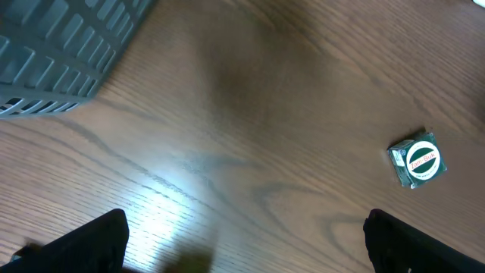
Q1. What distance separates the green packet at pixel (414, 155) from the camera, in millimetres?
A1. 350

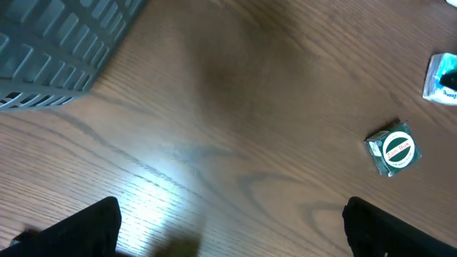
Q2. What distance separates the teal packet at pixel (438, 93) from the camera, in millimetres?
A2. 365

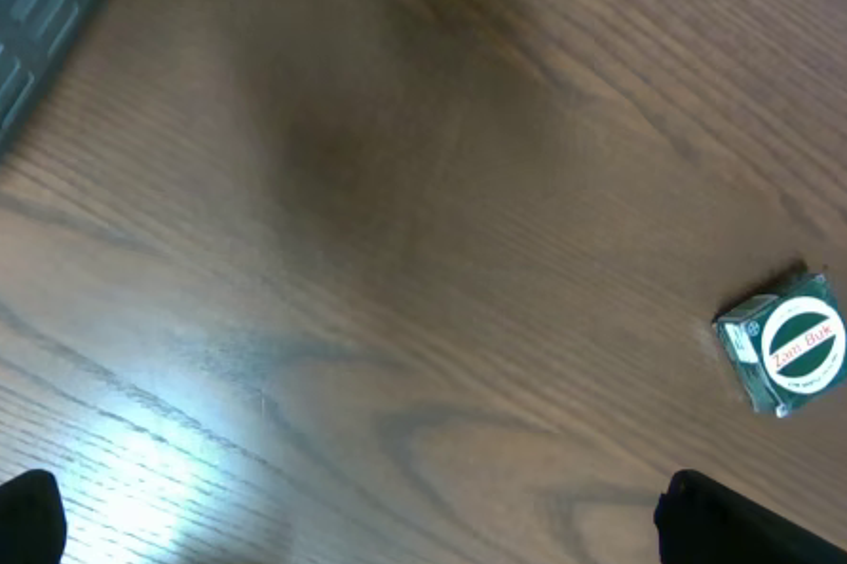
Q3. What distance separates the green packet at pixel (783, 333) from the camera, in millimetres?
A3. 350

